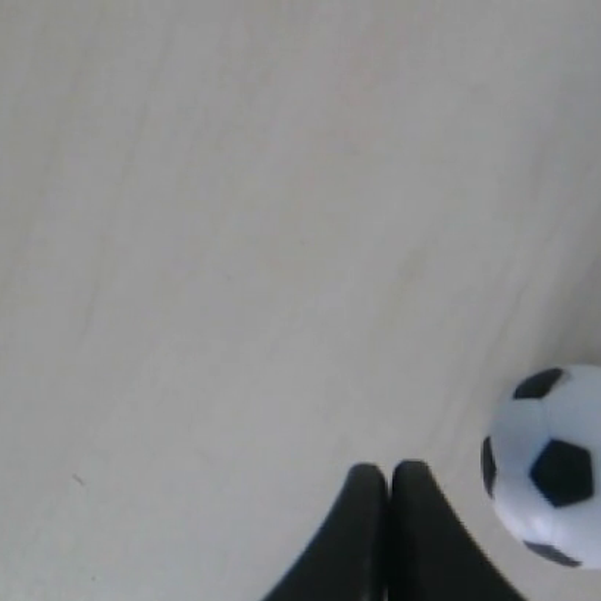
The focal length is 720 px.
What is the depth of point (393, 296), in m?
0.140
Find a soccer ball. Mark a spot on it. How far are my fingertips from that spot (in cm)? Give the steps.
Where the fingertips would meet: pixel (391, 515), depth ≈ 12.0 cm
Soccer ball: pixel (581, 448), depth ≈ 11.5 cm
Forward = object depth - fingertip depth = 11.5 - 12.0 = -0.5 cm
Right of the fingertips ≈ 3.0 cm
Down from the fingertips ≈ -1.2 cm
Total distance = √(forward² + right² + down²) = √((-0.5)² + 3.0² + (-1.2)²) = 3.3 cm
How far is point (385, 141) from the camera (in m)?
0.131
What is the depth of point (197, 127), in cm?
13.2
